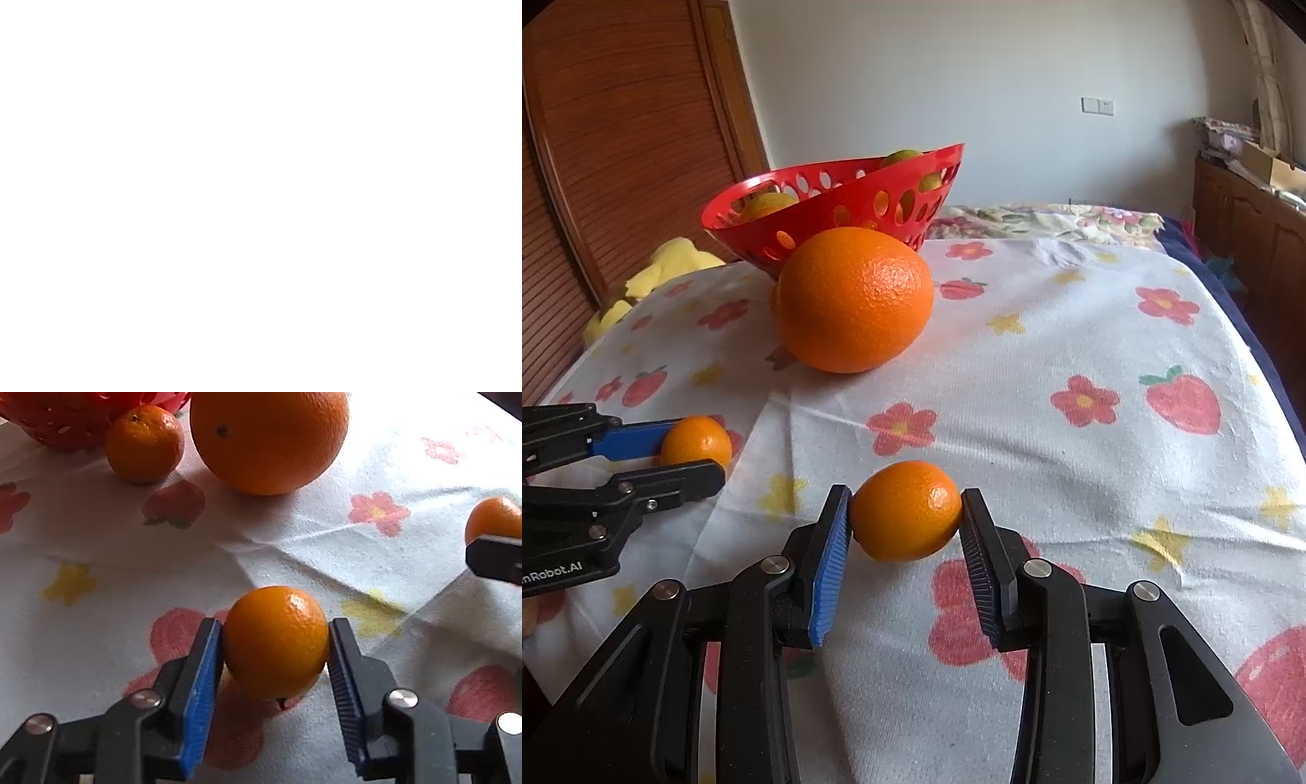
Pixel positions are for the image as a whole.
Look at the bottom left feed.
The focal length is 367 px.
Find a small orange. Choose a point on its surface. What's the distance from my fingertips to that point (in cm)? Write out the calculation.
Where the fingertips would meet: at (277, 630), depth ~ 13.1 cm
Small orange: at (277, 641), depth ~ 10.3 cm
Ahead = object depth - fingertip depth = 10.3 - 13.1 = -2.8 cm
Right of the fingertips ~ 0.0 cm
Down from the fingertips ~ -0.4 cm
Distance = sqrt(ahead**2 + right**2 + down**2) = sqrt((-2.8)**2 + 0.0**2 + (-0.4)**2) = 2.8 cm
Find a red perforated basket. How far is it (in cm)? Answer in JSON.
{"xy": [72, 402], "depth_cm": 16.4}
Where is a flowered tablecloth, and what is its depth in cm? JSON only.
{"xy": [54, 557], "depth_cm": 16.2}
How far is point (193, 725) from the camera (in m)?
0.075
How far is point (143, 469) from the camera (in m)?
0.184
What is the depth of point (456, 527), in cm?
18.6
